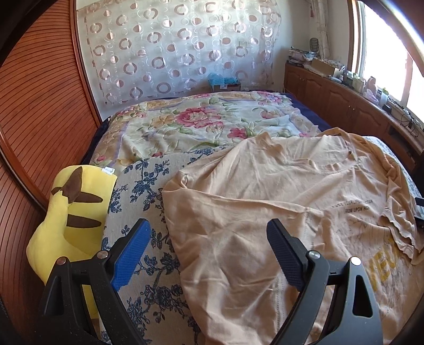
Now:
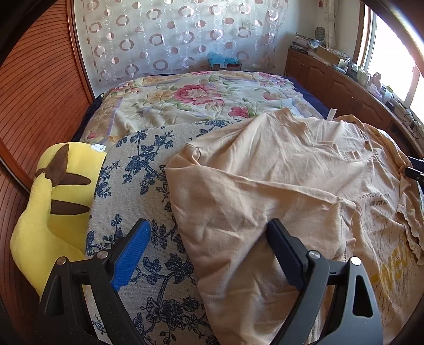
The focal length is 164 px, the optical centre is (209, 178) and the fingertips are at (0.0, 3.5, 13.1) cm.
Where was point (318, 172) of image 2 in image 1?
[288, 188]
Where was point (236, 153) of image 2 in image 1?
[216, 177]
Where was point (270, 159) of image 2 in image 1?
[245, 180]
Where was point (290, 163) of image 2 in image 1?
[262, 182]
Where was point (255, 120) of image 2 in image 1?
[235, 148]
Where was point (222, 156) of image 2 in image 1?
[205, 180]
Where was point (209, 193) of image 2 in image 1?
[190, 209]
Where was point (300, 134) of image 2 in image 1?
[276, 155]
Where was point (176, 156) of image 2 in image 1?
[170, 181]
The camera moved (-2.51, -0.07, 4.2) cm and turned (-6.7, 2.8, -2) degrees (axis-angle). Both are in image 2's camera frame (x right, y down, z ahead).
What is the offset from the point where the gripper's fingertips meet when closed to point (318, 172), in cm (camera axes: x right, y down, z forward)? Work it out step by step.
Same point in image 1: (288, 188)
Lens distortion: too large to triangulate
Depth by eye ≈ 13.9 cm
Right of the camera ≈ 11.0 cm
Down from the camera ≈ -0.6 cm
Offset = (right, down, depth) − fingertips = (11.0, -0.6, 13.9) − (0.0, 3.5, 13.1) = (11.0, -4.1, 0.8) cm
Would the fingertips close on that exact spot? no
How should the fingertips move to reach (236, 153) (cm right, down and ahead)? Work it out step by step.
Same point in image 1: (216, 177)
Lens distortion: small
Without the rotation = (216, 177) rotated by (6.7, -2.8, 2) degrees = (208, 158)
Parallax in x = 208 − 236 = -28 px
Pixels from centre = 208 − 209 = -1 px
Depth = (focal length × move right − pixels from centre × move ahead) / parallax = (164 × (-2.51) − (-1) × 4.2) / (-28) = (-411.64 − (-4.2)) / (-28) = -407.44 / (-28) = 14.6 cm
Right of the camera = (x − centre x) × depth / focal length = (236 − 209) × 14.6 / 164 = 2.4 cm
Down from the camera = (y − centre y) × depth / focal length = (153 − 178) × 14.6 / 164 = -2.2 cm
Offset = (right, down, depth) − fingertips = (2.4, -2.2, 14.6) − (0.0, 3.5, 13.1) = (2.4, -5.7, 1.5) cm
Would the fingertips close on that exact spot? no
